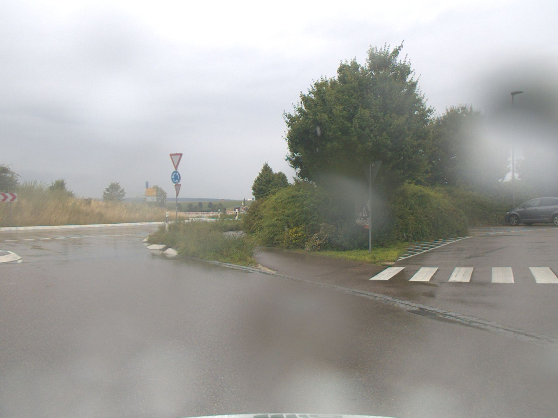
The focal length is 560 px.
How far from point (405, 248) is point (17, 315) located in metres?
12.7

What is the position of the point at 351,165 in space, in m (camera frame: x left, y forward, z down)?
(-2.45, 19.02, -1.40)

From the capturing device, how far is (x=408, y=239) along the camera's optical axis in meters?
21.0

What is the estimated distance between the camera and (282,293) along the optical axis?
10367 mm

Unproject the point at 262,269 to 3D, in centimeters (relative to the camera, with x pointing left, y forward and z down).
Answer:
(42, 1420, 146)

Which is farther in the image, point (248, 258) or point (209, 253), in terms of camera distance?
point (209, 253)

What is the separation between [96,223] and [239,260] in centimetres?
2390

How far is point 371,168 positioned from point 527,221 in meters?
19.6

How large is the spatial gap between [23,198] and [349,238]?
104 ft

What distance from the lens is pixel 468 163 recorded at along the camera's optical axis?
35.9 meters

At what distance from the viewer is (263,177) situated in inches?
2975

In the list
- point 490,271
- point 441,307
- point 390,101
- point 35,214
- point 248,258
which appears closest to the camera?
point 441,307

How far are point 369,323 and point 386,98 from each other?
38.2 feet

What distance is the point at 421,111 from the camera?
19196mm

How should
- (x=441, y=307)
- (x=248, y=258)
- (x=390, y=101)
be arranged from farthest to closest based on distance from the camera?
1. (x=390, y=101)
2. (x=248, y=258)
3. (x=441, y=307)

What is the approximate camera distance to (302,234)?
20756 mm

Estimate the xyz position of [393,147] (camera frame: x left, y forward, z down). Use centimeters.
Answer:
(-349, 1731, -181)

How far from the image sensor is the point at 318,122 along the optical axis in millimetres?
17808

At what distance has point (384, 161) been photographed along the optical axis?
58.0 ft

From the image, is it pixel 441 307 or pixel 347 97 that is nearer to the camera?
pixel 441 307

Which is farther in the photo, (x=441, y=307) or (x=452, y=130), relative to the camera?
(x=452, y=130)

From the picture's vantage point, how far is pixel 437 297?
949 centimetres

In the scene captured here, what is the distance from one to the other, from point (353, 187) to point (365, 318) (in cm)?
1077
